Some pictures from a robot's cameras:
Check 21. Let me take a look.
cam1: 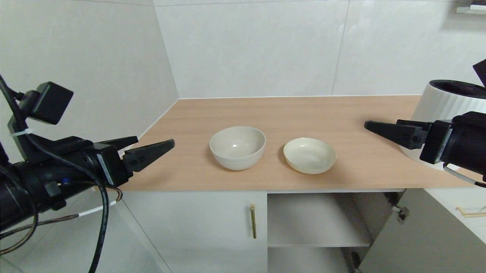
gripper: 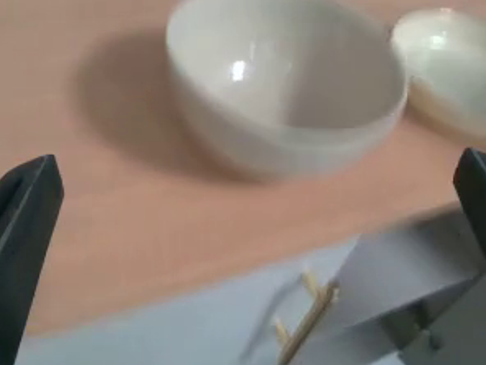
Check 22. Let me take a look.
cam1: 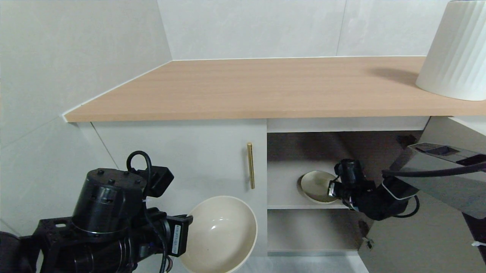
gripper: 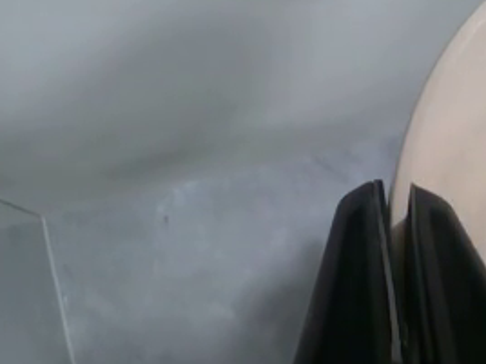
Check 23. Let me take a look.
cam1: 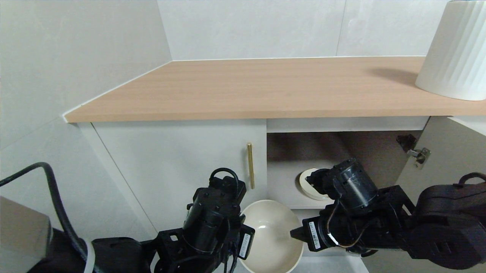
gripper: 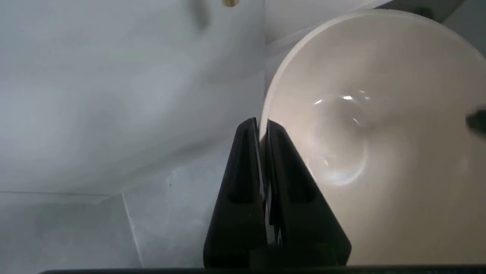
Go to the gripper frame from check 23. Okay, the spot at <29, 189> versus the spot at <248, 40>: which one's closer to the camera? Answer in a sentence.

The spot at <248, 40> is closest.

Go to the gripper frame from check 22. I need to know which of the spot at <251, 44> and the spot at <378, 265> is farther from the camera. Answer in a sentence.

The spot at <251, 44>, it's more distant.

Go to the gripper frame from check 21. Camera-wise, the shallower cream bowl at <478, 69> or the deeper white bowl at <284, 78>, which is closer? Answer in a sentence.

The deeper white bowl is closer to the camera.

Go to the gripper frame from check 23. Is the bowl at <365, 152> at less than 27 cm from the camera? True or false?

True

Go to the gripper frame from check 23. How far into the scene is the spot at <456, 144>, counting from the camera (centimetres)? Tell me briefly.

14.6 cm, roughly.

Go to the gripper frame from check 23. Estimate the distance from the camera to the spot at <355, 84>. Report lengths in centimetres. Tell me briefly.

16.0 cm or so.

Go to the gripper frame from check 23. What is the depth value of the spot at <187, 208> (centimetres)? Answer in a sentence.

I'd say 65.8 cm.

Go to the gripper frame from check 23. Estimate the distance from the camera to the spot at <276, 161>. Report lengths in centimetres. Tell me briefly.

Around 9.4 cm.

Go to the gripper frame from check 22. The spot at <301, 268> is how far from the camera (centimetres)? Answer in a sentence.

It's roughly 69.7 cm from the lens.

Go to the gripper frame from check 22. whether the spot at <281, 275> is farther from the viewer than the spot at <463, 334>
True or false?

True

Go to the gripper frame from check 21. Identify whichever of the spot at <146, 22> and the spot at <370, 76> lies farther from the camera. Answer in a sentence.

The spot at <146, 22> is the farther one.

